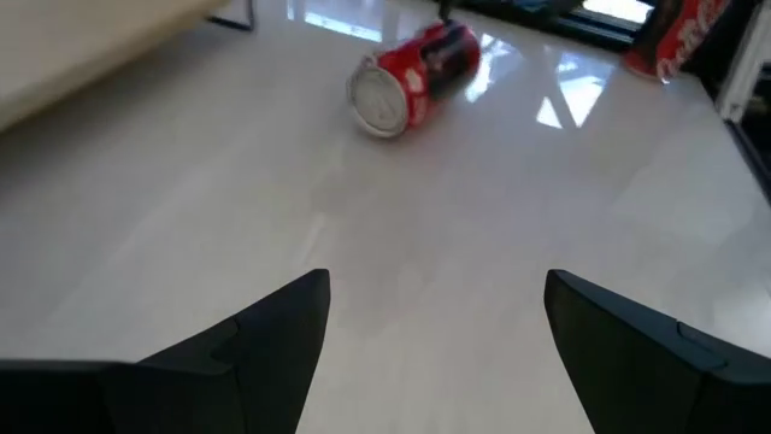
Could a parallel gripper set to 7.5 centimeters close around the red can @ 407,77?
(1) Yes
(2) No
(1) Yes
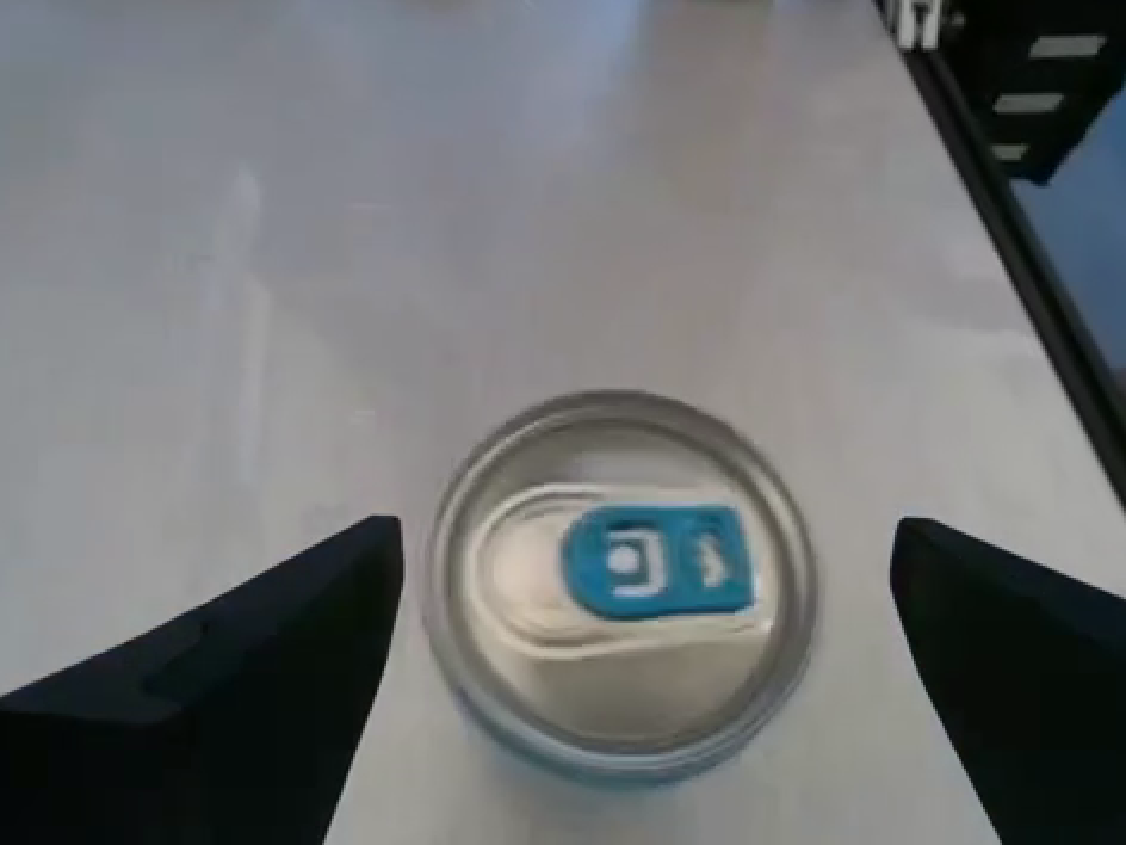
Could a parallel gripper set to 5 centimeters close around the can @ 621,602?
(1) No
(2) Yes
(1) No
